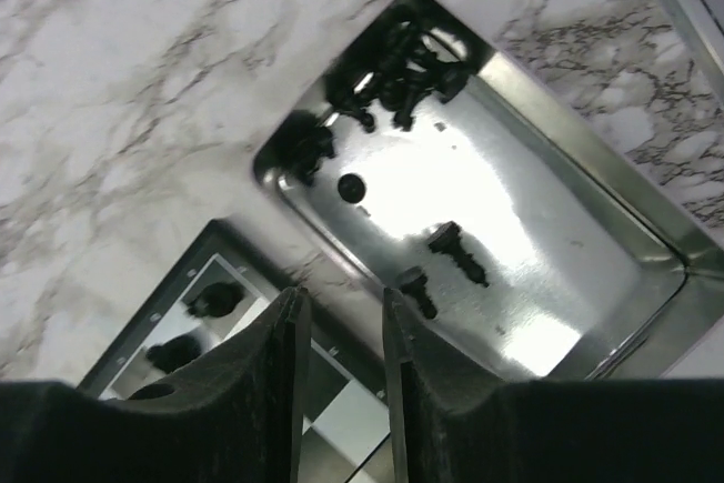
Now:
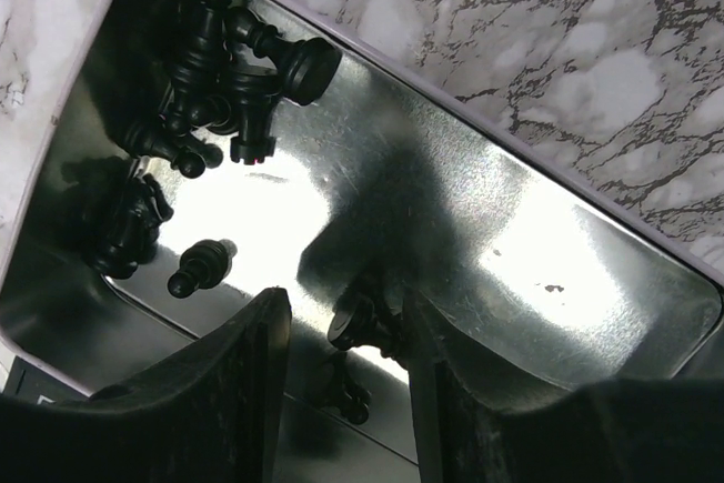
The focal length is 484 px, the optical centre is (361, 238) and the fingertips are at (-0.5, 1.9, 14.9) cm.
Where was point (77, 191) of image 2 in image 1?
[291, 127]
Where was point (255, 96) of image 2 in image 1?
[422, 85]
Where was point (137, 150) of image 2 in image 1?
[339, 104]
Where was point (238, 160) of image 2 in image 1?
[398, 127]
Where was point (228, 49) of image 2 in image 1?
[407, 59]
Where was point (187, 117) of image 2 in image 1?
[375, 91]
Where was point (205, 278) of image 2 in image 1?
[349, 197]
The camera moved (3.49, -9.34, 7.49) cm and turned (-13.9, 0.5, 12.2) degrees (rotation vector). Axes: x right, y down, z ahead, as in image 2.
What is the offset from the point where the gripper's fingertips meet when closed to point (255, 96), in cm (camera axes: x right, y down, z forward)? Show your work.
In image 1: (422, 85)
Lens distortion: small
Without the rotation = (422, 85) rotated by (13.9, -0.5, -12.2) degrees = (374, -68)
Disparity in y = -68 - 96 = -164 px
Pixels from centre = -68 - 238 = -306 px
Depth = (focal length * move down - pixels from centre * move ahead) / disparity = (484 * (-9.34) - (-306) * 7.49) / (-164) = (-4520.56 - (-2291.94)) / (-164) = -2228.62 / (-164) = 13.6 cm
Right of the camera = (x - centre x) * depth / focal length = (255 - 361) * 13.6 / 484 = -3.0 cm
Down from the camera = (y - centre y) * depth / focal length = (96 - 238) * 13.6 / 484 = -4.0 cm
Offset = (right, down, depth) - fingertips = (-3.0, -4.0, 13.6) - (-0.5, 1.9, 14.9) = (-2.5, -5.9, -1.3) cm
Would the fingertips close on that exact spot? no
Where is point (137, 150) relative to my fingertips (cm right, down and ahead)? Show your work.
In image 1: (339, 104)
Lens distortion: small
Without the rotation = (339, 104) rotated by (13.9, -0.5, -12.2) degrees = (288, -24)
Disparity in y = -24 - 150 = -174 px
Pixels from centre = -24 - 238 = -262 px
Depth = (focal length * move down - pixels from centre * move ahead) / disparity = (484 * (-9.34) - (-262) * 7.49) / (-174) = (-4520.56 - (-1962.38)) / (-174) = -2558.18 / (-174) = 14.7 cm
Right of the camera = (x - centre x) * depth / focal length = (137 - 361) * 14.7 / 484 = -6.8 cm
Down from the camera = (y - centre y) * depth / focal length = (150 - 238) * 14.7 / 484 = -2.7 cm
Offset = (right, down, depth) - fingertips = (-6.8, -2.7, 14.7) - (-0.5, 1.9, 14.9) = (-6.3, -4.6, -0.2) cm
Would the fingertips close on that exact spot? no
